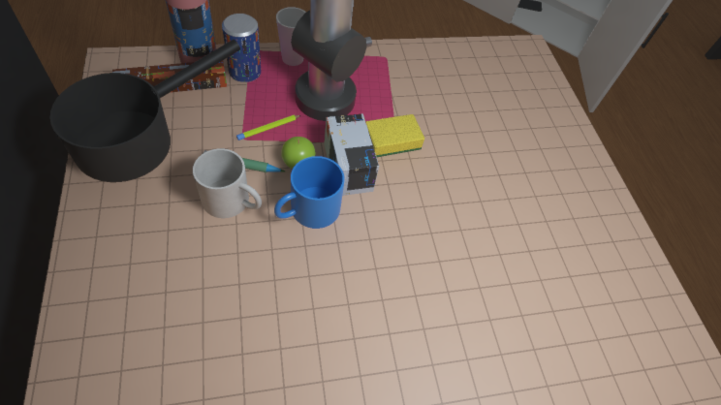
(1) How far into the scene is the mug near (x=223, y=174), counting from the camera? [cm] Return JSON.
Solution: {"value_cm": 86.6}
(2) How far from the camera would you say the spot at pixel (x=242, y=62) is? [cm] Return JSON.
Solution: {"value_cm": 96.8}
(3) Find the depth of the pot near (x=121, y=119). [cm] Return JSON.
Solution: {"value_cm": 92.7}
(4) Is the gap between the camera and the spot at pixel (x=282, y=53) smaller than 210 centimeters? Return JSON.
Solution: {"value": true}
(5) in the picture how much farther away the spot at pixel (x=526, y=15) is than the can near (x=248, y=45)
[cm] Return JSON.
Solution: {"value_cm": 134.6}
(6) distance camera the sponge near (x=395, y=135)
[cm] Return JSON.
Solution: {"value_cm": 93.8}
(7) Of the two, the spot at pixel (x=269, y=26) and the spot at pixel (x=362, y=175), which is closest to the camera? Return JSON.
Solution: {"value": "spot at pixel (x=362, y=175)"}
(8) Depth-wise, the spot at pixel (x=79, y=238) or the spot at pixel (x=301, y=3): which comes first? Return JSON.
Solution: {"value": "spot at pixel (x=79, y=238)"}
